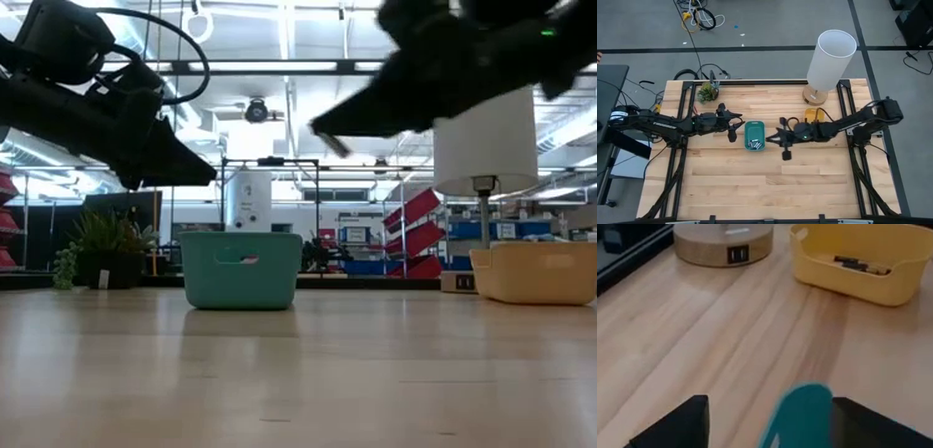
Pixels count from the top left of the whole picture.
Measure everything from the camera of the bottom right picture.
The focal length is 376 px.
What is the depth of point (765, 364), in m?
0.330
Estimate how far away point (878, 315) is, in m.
0.389
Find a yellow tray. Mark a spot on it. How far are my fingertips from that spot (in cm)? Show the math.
Where the fingertips would meet: pixel (768, 412), depth ≈ 11.0 cm
Yellow tray: pixel (865, 254), depth ≈ 47.1 cm
Forward = object depth - fingertip depth = 47.1 - 11.0 = 36.1 cm
Right of the fingertips ≈ 15.6 cm
Down from the fingertips ≈ -13.5 cm
Distance = √(forward² + right² + down²) = √(36.1² + 15.6² + (-13.5)²) = 41.6 cm
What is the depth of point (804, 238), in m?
0.471
